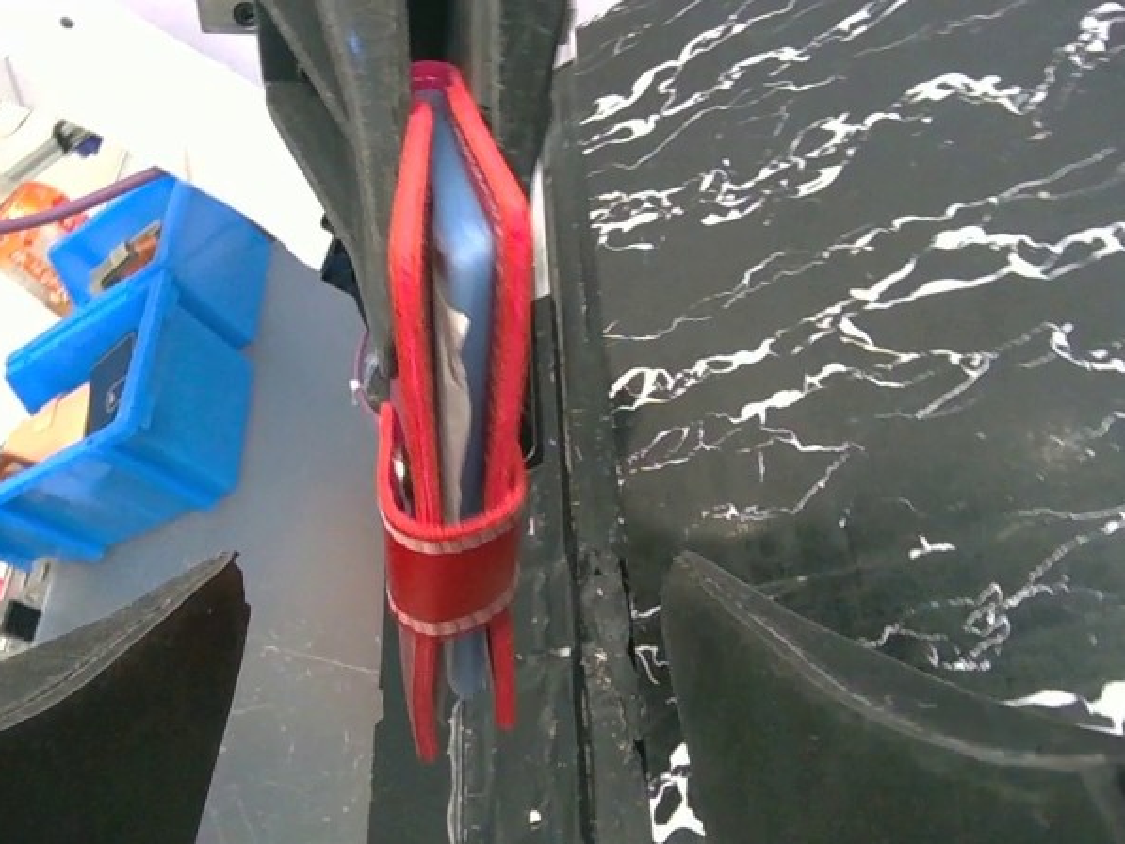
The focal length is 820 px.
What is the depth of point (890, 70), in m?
0.461
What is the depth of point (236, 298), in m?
0.700
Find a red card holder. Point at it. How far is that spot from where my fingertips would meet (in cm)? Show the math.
Where the fingertips would meet: pixel (452, 565), depth ≈ 14.9 cm
Red card holder: pixel (447, 560), depth ≈ 11.3 cm
Forward = object depth - fingertip depth = 11.3 - 14.9 = -3.6 cm
Right of the fingertips ≈ 0.0 cm
Down from the fingertips ≈ -0.5 cm
Total distance = sqrt(forward^2 + right^2 + down^2) = sqrt((-3.6)^2 + 0.0^2 + (-0.5)^2) = 3.6 cm
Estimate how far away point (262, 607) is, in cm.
54.7
